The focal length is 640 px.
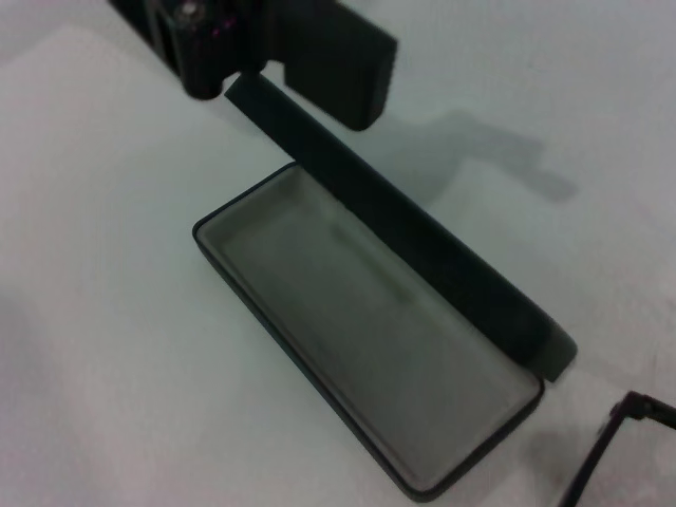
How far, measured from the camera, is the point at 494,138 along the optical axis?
0.314m

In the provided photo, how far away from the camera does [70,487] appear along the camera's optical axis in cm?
23.9

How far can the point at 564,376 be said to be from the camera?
9.63 inches

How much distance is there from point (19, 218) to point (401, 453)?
21.7 centimetres

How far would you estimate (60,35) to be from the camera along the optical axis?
1.285 feet

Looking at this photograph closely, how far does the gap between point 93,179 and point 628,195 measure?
256mm

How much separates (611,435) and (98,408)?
0.194 metres

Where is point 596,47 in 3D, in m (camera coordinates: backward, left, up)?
(-0.342, -0.133, 0.111)

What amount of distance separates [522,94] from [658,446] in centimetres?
18.2

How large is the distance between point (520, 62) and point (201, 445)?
0.813 ft

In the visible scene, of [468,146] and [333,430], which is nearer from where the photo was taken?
[333,430]

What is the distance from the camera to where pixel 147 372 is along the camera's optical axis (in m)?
0.262

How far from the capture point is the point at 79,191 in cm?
32.0

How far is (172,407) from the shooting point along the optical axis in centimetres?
25.2

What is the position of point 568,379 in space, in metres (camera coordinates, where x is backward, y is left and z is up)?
(-0.244, -0.085, -0.047)

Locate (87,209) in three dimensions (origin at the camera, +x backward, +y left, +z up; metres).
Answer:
(-0.313, 0.125, 0.022)

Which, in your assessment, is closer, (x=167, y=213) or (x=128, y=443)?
(x=128, y=443)

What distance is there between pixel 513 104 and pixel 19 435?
26.9 cm

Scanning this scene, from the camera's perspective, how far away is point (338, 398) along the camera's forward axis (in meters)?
0.246

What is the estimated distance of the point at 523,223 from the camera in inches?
11.24

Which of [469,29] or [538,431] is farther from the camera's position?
[469,29]
